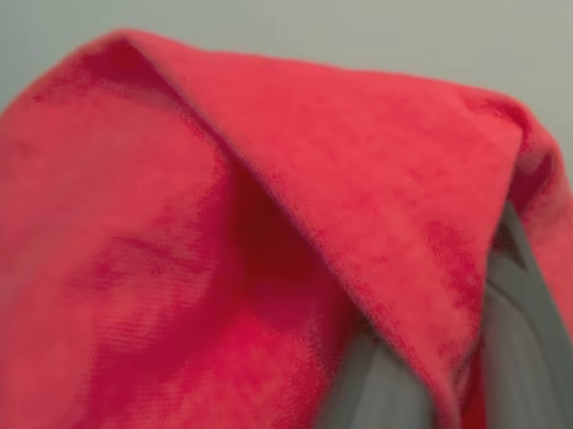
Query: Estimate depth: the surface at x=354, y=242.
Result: 7.5 centimetres.
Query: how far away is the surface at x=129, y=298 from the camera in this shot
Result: 8.2 centimetres.
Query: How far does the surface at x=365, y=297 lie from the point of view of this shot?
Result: 7.1 centimetres.
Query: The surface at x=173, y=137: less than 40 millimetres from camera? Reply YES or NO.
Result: NO.
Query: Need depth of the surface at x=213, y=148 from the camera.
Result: 8.7 centimetres.
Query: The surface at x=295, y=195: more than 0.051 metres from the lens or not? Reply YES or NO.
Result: YES.
